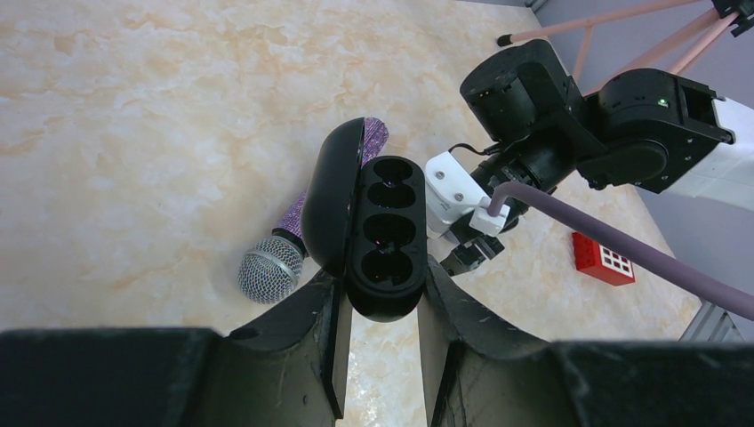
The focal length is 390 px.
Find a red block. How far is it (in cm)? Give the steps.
Position in the image: (600, 262)
Opposite edges: (574, 249), (634, 281)
Span in the image = √((634 - 574)² + (281 - 249)²) = 68 px
Real span ≈ 10.5 cm
Distance from the camera = focal length × real span / span in the image = 390 × 10.5 / 68 = 60.2 cm
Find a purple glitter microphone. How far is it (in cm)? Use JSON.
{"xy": [273, 260], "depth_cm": 30.5}
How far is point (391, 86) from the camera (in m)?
0.522
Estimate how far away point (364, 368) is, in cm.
36.2
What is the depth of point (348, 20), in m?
0.528
